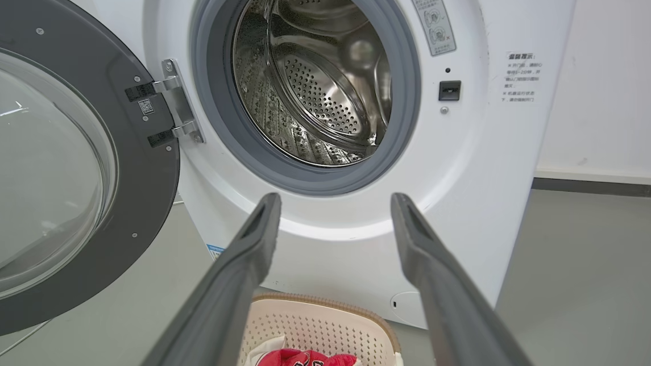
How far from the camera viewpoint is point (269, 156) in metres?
0.526

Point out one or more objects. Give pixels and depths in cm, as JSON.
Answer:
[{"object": "door", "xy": [139, 171], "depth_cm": 43.3}, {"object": "machine", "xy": [481, 154], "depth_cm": 32.0}, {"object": "bare steel drum", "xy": [321, 86], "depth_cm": 76.8}]

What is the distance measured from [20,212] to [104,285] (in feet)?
0.526

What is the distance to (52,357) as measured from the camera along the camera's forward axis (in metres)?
0.634

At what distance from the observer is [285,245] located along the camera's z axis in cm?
55.0

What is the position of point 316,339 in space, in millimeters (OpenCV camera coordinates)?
(-19, 299, 531)

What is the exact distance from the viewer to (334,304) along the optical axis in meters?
0.483

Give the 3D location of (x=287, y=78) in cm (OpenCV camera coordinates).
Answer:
(-10.7, -29.3, 79.2)

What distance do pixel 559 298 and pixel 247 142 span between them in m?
0.731

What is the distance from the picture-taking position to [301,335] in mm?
540

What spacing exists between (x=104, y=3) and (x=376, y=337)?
66.2 cm

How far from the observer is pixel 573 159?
2.627 feet

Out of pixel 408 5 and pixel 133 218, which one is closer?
pixel 408 5

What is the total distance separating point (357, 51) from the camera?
700 millimetres

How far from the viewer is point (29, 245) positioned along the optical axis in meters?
0.363

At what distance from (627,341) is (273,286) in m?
0.721

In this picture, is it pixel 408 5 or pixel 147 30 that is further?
pixel 147 30

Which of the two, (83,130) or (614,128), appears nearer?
(83,130)
